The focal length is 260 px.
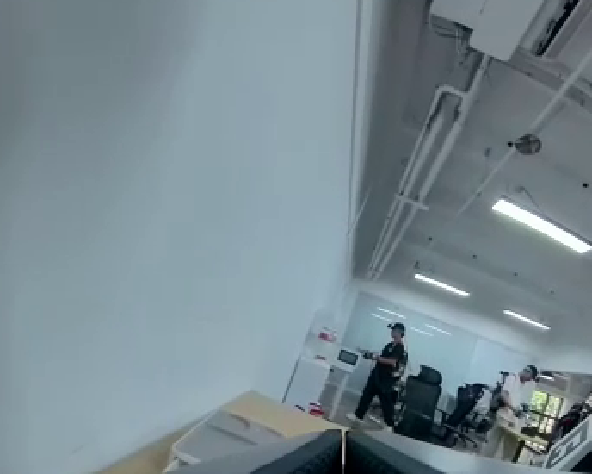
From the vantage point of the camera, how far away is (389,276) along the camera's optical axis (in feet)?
15.296

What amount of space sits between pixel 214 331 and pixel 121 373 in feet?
0.965

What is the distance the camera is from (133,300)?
1.237ft

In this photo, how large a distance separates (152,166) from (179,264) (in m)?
0.185

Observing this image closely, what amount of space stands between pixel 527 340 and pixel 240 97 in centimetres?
594.9

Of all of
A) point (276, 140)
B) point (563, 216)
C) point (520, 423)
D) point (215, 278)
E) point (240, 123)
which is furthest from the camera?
point (563, 216)

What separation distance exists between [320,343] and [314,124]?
1.755m

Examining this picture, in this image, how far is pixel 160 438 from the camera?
0.459m

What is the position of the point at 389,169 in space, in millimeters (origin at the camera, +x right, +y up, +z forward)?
(1186, 911, 3313)

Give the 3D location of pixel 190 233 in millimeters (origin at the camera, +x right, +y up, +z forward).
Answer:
(-195, 11, 482)

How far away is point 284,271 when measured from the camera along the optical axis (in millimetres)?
1086

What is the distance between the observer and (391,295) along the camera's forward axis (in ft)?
14.785

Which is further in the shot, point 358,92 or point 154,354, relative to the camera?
point 358,92

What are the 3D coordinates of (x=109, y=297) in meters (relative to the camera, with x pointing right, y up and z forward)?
(-0.268, -0.071, 0.333)

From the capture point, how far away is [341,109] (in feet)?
3.548

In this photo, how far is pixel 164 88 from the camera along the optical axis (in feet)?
1.112

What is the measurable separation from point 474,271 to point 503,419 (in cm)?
290.8

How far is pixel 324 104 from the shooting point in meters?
0.896

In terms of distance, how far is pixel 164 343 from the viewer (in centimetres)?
46.2

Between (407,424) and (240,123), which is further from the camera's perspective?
(407,424)

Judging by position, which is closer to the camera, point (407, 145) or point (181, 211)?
point (181, 211)

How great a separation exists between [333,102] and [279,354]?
49.99 inches

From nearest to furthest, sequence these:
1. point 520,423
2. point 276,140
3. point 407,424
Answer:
point 276,140 → point 407,424 → point 520,423
